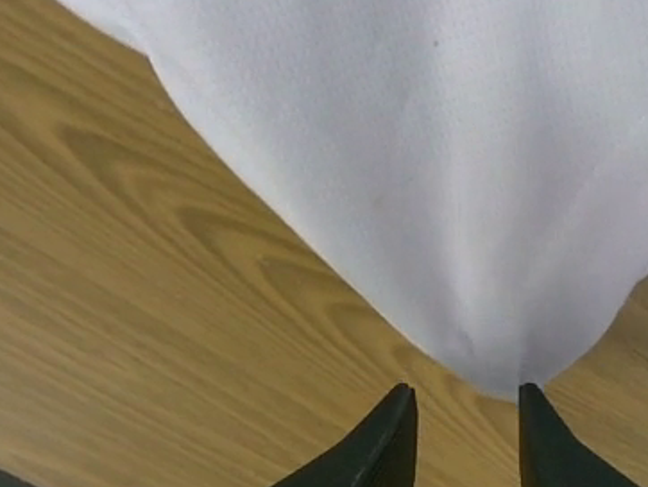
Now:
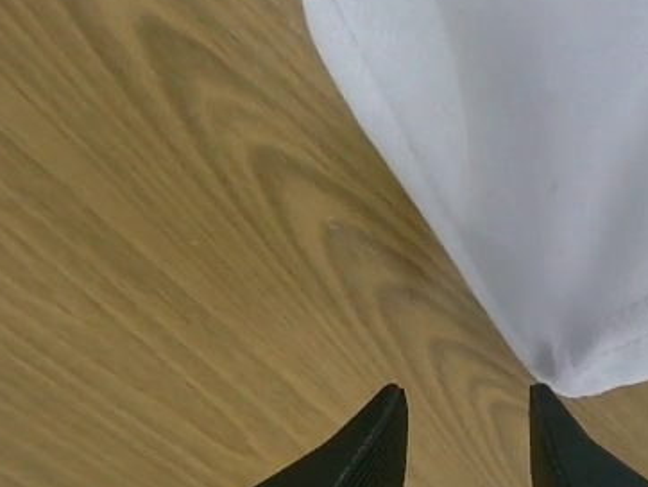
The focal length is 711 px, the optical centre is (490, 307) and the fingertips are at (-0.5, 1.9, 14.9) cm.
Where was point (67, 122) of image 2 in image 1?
[52, 220]
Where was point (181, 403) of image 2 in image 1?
[232, 432]
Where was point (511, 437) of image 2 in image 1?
[509, 431]
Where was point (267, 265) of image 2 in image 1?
[234, 305]
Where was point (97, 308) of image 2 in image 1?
[139, 362]
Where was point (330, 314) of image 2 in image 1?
[300, 338]
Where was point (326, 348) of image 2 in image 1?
[312, 368]
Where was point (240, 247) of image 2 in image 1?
[210, 294]
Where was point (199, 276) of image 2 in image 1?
[193, 324]
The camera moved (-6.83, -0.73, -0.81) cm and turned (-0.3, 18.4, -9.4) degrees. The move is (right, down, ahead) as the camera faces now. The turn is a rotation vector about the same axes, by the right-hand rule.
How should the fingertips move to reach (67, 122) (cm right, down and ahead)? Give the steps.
Same point in image 1: (52, 220)
Lens distortion: small
With the camera's turn undone = (52, 220) rotated by (0.3, -18.4, 9.4) degrees = (-327, 72)
Disparity in x = -327 − 67 = -394 px
Pixels from centre = -327 − 490 = -817 px
Depth = (focal length × move right − pixels from centre × move ahead) ÷ disparity = (711 × (-6.83) − (-817) × (-0.81)) ÷ (-394) = (-4856.13 − 661.77) ÷ (-394) = -5517.9 ÷ (-394) = 14.0 cm
Right of the camera ≈ -8.5 cm
Down from the camera ≈ -3.7 cm
Offset = (right, down, depth) − fingertips = (-8.5, -3.7, 14.0) − (-0.5, 1.9, 14.9) = (-8.0, -5.6, -0.9) cm
Between the fingers? no
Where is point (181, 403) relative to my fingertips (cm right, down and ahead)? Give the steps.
Same point in image 1: (232, 432)
Lens distortion: small
With the camera's turn undone = (232, 432) rotated by (0.3, -18.4, 9.4) degrees = (-93, 379)
Disparity in x = -93 − 181 = -274 px
Pixels from centre = -93 − 490 = -583 px
Depth = (focal length × move right − pixels from centre × move ahead) ÷ disparity = (711 × (-6.83) − (-583) × (-0.81)) ÷ (-274) = (-4856.13 − 472.23) ÷ (-274) = -5328.36 ÷ (-274) = 19.4 cm
Right of the camera = (x − centre x) × depth ÷ focal length = (181 − 490) × 19.4 ÷ 711 = -8.4 cm
Down from the camera = (y − centre y) × depth ÷ focal length = (403 − 307) × 19.4 ÷ 711 = 2.6 cm
Offset = (right, down, depth) − fingertips = (-8.4, 2.6, 19.4) − (-0.5, 1.9, 14.9) = (-7.9, 0.7, 4.5) cm
Between the fingers? no
